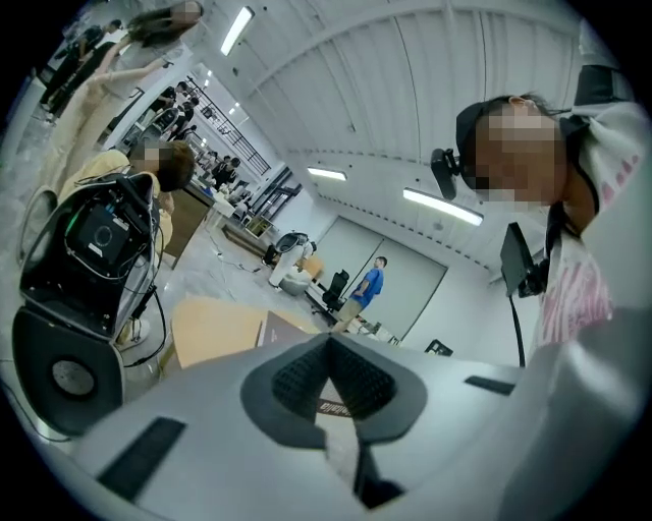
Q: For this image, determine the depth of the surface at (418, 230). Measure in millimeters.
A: 2978 mm
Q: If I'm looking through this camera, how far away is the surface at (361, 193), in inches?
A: 128.1 in
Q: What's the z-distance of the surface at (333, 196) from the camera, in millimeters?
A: 4226 mm
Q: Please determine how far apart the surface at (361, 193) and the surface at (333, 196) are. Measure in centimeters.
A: 117.9 cm
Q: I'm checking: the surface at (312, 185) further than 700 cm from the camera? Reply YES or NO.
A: NO
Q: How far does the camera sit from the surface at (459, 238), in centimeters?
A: 222.9 cm
